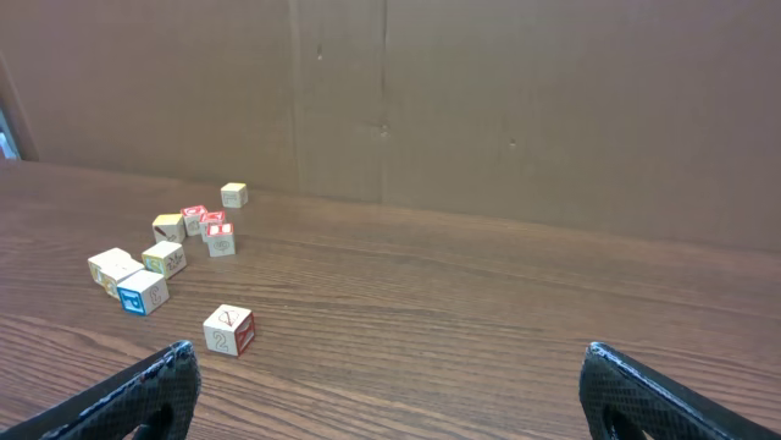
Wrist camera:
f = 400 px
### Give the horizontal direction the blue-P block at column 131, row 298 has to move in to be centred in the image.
right

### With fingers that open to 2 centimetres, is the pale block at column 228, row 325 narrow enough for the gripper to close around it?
nope

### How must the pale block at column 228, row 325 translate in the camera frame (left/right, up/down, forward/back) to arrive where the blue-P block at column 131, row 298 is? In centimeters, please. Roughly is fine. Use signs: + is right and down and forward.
(-11, -1, +5)

